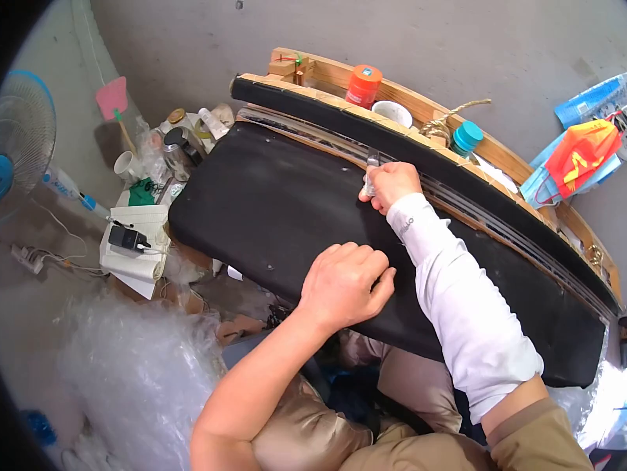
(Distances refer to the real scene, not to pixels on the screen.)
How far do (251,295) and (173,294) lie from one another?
1.187ft

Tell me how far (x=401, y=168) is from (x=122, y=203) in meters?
0.786

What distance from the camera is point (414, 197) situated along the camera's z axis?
25.8cm

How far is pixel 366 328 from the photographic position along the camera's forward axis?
1.111 ft

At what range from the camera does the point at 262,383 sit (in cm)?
21.8

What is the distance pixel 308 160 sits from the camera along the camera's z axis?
1.217 ft

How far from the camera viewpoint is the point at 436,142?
295 mm

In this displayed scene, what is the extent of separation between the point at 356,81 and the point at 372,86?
0.085 ft

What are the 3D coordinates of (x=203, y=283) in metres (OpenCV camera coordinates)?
(-0.476, 0.204, 0.946)

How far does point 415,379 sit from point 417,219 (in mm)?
400

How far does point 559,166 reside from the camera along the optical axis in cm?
21.5

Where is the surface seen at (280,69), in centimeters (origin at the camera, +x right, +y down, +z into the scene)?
(-6.1, -26.5, 31.7)

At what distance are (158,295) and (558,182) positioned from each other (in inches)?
51.41

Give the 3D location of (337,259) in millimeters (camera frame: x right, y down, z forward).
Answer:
(27, 27, 268)

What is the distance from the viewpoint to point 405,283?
12.11 inches

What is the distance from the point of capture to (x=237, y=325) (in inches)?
36.95

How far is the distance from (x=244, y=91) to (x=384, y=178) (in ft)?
0.867

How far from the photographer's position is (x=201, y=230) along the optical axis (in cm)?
32.8
